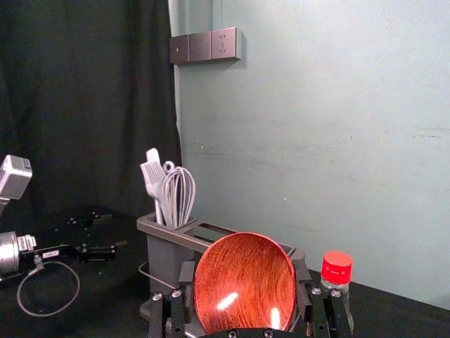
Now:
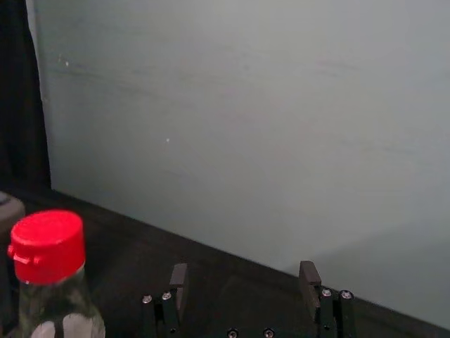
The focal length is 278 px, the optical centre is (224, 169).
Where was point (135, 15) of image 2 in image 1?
[257, 109]
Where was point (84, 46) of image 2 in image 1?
[216, 134]
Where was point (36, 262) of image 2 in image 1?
[343, 273]
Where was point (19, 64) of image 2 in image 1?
[170, 151]
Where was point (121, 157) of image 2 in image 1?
[244, 215]
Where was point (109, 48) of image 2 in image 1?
[236, 133]
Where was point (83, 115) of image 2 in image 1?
[213, 184]
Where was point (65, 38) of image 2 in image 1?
[201, 129]
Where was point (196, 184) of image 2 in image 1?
[313, 235]
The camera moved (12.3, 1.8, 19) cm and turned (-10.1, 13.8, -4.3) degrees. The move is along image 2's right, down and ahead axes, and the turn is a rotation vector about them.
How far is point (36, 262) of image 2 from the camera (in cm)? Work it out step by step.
In image 1: (343, 273)
Lens distortion: small
Corrected for the turn = (343, 273) rotated by (10.1, -13.8, 4.3) degrees = (261, 220)
Parallax in x = 261 - 36 = 225 px
Pixels from centre = 261 - 224 = 37 px
Depth = (focal length * move right - pixels from centre * move ahead) / parallax = (278 * 12.3 - 37 * 19) / 225 = (3419.4 - 703) / 225 = 2716.4 / 225 = 12.1 cm
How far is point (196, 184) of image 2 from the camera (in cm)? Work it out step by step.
In image 1: (313, 235)
Lens distortion: small
Corrected for the turn = (313, 235) rotated by (10.1, -13.8, 4.3) degrees = (239, 186)
Parallax in x = 239 - 196 = 43 px
Pixels from centre = 239 - 224 = 15 px
Depth = (focal length * move right - pixels from centre * move ahead) / parallax = (278 * 12.3 - 15 * 19) / 43 = (3419.4 - 285) / 43 = 3134.4 / 43 = 72.9 cm
